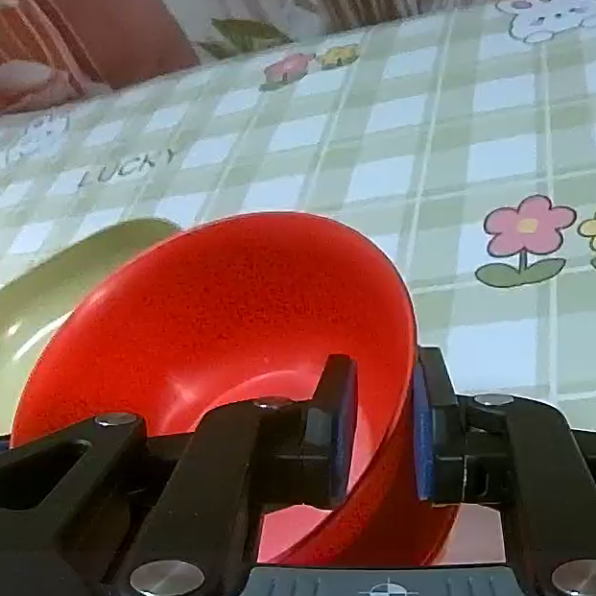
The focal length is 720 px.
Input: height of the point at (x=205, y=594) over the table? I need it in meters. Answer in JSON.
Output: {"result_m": 0.160}
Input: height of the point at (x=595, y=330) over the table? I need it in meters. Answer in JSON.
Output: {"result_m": 0.000}
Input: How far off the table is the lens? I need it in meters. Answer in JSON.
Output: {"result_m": 0.212}
